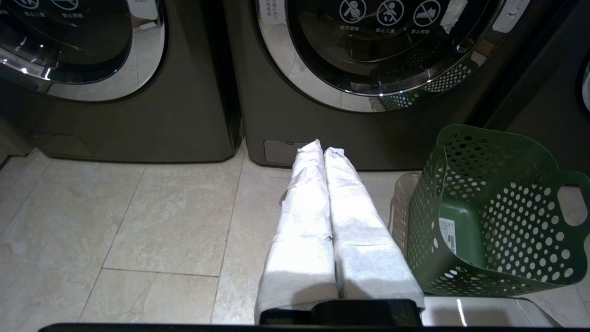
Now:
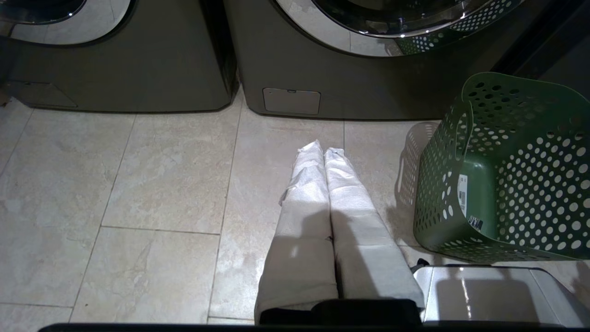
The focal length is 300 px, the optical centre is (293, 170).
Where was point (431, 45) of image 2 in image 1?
[409, 103]
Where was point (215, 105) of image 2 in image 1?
[219, 156]
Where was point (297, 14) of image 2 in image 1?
[295, 77]
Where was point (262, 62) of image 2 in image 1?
[265, 117]
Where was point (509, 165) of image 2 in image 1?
[490, 209]
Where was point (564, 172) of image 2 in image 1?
[536, 210]
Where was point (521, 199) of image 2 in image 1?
[504, 239]
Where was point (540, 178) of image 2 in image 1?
[518, 218]
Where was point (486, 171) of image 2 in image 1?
[472, 216]
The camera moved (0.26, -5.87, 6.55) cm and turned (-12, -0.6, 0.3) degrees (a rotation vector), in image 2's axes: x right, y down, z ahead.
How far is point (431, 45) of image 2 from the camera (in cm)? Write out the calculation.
Same point in image 1: (409, 103)
Lens distortion: small
Without the rotation = (409, 103) rotated by (12, 0.6, -0.3) degrees = (421, 32)
Shift in y = 32 - 45 = -13 px
Pixels from centre = 32 - 170 = -138 px
Depth = (focal length * move down - pixels from centre * move ahead) / shift = (300 * (-5.87) - (-138) * 6.55) / (-13) = (-1761 - (-903.9)) / (-13) = -857.1 / (-13) = 65.9 cm
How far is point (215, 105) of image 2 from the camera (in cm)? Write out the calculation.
Same point in image 1: (219, 156)
Lens distortion: small
Without the rotation = (219, 156) rotated by (12, 0.6, -0.3) degrees = (220, 92)
Shift in y = 92 - 105 = -13 px
Pixels from centre = 92 - 170 = -78 px
Depth = (focal length * move down - pixels from centre * move ahead) / shift = (300 * (-5.87) - (-78) * 6.55) / (-13) = (-1761 - (-510.9)) / (-13) = -1250.1 / (-13) = 96.2 cm
